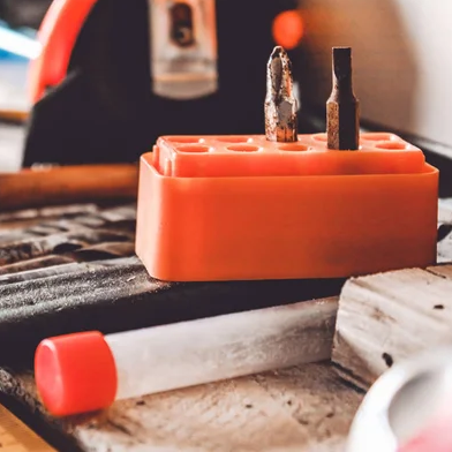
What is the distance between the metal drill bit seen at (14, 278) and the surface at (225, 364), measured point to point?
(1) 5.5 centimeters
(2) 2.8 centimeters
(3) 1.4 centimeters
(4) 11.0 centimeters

(1) 5.5 centimeters

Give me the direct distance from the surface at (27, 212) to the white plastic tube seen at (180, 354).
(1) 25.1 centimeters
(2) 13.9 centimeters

(2) 13.9 centimeters

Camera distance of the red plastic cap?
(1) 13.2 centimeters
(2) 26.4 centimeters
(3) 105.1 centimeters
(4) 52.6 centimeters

(2) 26.4 centimeters

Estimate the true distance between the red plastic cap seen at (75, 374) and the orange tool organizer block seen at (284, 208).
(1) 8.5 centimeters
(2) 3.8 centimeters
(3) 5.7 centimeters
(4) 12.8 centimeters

(3) 5.7 centimeters

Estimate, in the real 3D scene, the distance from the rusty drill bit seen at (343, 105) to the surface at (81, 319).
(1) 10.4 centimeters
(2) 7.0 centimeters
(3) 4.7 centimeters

(2) 7.0 centimeters

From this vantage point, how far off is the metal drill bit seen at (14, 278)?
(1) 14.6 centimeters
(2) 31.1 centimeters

(2) 31.1 centimeters

